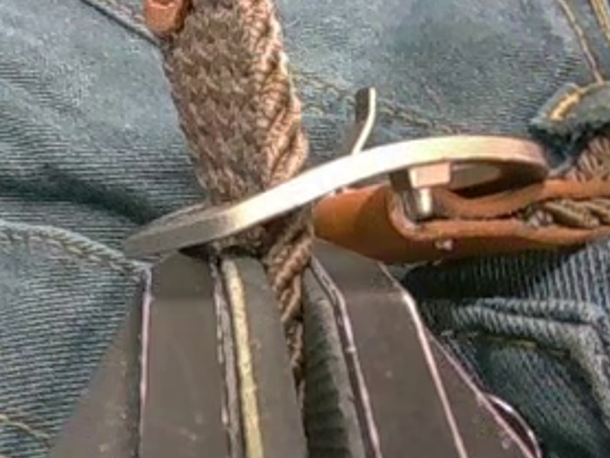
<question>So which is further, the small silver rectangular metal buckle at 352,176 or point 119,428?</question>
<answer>small silver rectangular metal buckle at 352,176</answer>
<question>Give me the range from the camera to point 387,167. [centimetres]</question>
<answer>9.0</answer>
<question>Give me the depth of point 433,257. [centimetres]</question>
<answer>10.4</answer>
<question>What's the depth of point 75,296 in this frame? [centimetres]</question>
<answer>11.9</answer>
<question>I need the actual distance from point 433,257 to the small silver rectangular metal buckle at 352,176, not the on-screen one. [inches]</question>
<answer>0.9</answer>
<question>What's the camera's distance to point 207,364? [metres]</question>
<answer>0.069</answer>
